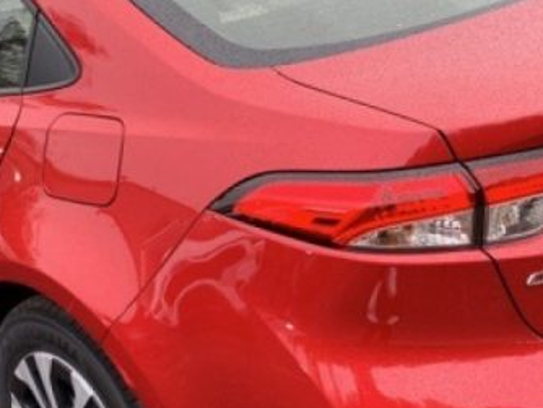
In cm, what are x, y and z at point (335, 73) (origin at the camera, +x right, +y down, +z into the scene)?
(12, -25, 198)

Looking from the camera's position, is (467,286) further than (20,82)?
No

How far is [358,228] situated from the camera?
1749 millimetres

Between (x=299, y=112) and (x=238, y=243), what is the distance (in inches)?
10.4

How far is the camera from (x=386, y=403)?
1.77 meters

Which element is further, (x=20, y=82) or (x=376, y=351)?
(x=20, y=82)

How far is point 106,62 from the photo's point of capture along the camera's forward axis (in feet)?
7.02

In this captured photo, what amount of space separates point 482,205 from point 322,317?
13.3 inches

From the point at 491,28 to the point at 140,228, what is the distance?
859mm

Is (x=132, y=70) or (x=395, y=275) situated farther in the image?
(x=132, y=70)

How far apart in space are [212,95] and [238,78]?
0.21ft

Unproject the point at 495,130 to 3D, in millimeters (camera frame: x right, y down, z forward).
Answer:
(386, -126, 1767)

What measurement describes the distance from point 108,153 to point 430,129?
0.69 m

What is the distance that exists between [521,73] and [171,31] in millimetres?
720

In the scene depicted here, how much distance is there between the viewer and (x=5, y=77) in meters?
2.38

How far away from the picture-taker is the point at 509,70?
1937 mm

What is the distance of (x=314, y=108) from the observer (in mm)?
1858

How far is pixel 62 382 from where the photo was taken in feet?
7.65

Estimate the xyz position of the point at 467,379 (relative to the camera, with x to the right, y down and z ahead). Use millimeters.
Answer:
(346, 312, 1795)

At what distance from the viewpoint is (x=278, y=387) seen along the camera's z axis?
1837mm

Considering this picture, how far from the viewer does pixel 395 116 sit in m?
1.80
